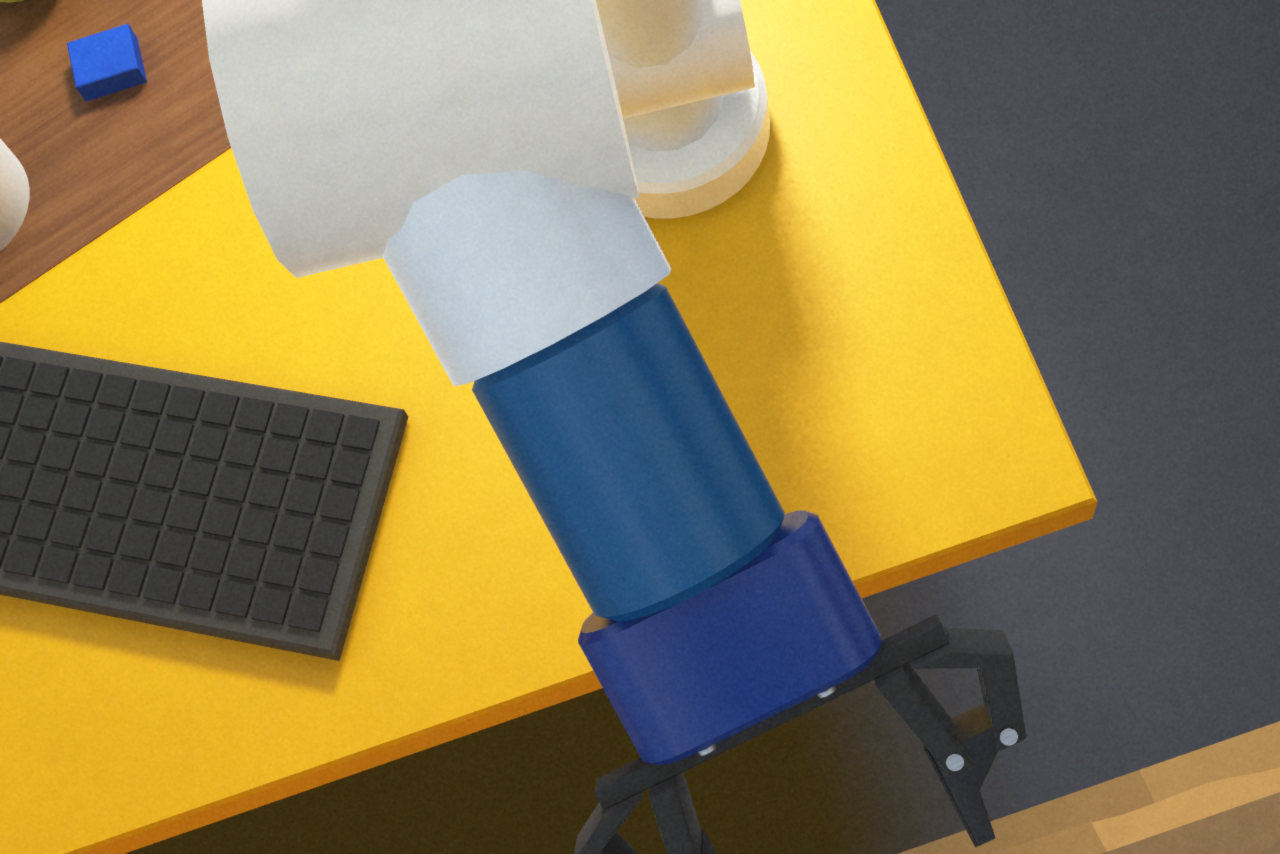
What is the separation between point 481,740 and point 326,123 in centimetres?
130.3

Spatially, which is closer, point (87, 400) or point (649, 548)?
point (649, 548)

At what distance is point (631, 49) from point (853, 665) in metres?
0.47

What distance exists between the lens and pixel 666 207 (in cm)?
100.2

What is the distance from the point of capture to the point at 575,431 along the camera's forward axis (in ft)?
1.53

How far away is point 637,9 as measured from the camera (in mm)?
841

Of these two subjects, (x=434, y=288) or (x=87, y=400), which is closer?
(x=434, y=288)

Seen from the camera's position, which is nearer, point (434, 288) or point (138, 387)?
point (434, 288)

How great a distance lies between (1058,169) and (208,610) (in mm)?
1119

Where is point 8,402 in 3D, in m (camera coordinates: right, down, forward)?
(-0.326, -0.013, 1.006)

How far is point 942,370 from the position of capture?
968 millimetres

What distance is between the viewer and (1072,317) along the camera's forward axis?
1.78 metres

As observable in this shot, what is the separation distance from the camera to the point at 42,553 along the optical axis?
3.199 feet

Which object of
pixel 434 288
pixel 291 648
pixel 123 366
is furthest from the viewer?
pixel 123 366

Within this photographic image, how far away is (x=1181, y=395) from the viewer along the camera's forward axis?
173.6 centimetres

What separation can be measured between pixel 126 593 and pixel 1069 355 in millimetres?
1039

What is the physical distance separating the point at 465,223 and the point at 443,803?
128.8cm

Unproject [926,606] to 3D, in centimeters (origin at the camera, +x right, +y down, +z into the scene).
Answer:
(24.9, 15.6, 169.4)

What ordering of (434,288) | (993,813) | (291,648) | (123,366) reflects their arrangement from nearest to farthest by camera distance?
(434,288) → (291,648) → (123,366) → (993,813)

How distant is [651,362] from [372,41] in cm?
10.0

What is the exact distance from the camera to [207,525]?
96.6cm

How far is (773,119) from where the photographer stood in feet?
3.39

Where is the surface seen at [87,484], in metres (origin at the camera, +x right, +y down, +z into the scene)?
(-0.279, 0.029, 0.983)
